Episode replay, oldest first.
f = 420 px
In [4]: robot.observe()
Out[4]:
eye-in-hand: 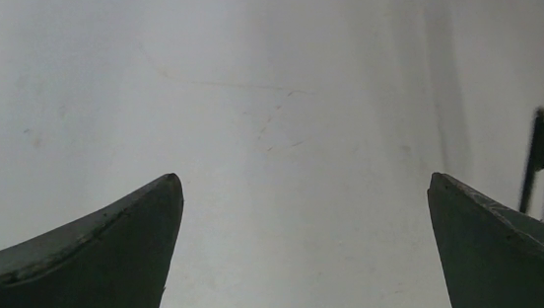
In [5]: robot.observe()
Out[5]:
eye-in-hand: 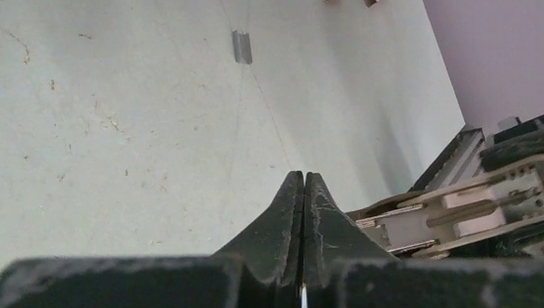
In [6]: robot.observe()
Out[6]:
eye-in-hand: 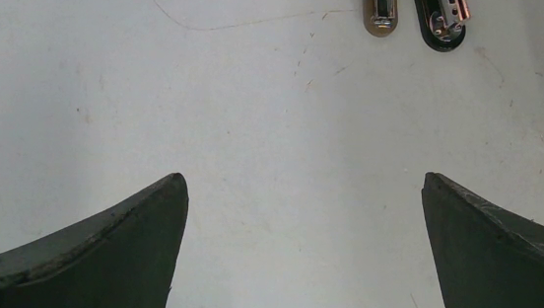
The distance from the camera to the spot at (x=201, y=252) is 33.8 cm.
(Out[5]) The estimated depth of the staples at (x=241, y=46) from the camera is 34.5 cm.
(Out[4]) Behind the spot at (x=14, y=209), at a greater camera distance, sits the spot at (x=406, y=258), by 10.3 cm.
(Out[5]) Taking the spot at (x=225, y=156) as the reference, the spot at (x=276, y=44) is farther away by 6.2 cm.
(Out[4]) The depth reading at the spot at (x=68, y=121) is 32.6 cm.
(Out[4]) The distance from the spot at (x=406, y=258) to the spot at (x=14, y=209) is 33.0 cm.
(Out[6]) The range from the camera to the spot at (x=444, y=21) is 32.4 cm.
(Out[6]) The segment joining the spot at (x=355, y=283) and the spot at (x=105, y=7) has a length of 29.8 cm.
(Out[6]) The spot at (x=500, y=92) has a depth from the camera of 34.4 cm.
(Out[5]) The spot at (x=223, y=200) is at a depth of 30.6 cm.
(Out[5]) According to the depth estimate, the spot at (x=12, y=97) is 22.5 cm from the camera.
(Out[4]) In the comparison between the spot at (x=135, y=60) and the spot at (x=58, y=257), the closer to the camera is the spot at (x=58, y=257).
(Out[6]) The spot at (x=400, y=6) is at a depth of 34.6 cm.
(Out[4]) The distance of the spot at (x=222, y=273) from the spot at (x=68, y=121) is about 16.4 cm.
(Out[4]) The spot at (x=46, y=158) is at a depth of 31.7 cm.
